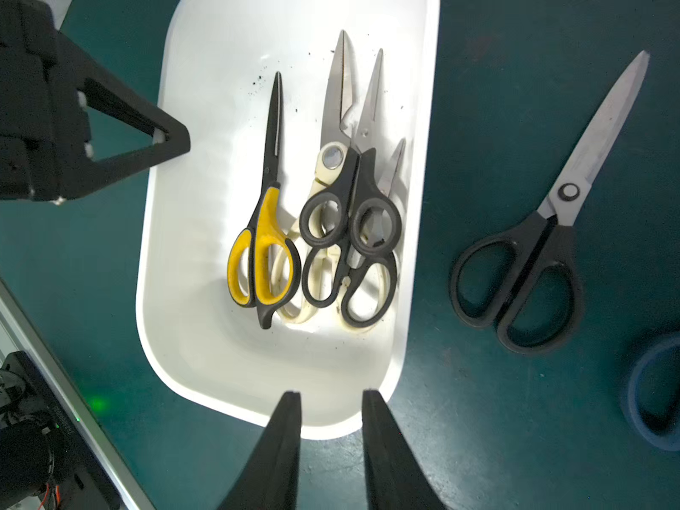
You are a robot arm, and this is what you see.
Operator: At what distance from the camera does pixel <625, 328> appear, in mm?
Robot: Looks like 172 millimeters.
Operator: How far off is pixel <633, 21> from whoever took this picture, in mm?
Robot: 180 millimeters from the camera.
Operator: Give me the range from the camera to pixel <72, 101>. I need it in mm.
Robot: Roughly 107 millimeters.
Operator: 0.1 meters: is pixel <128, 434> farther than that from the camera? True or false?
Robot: true
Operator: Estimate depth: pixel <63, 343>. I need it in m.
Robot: Pixel <63, 343> sits about 0.272 meters away.
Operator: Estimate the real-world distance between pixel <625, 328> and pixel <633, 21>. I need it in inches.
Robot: Estimated: 6.5 inches.
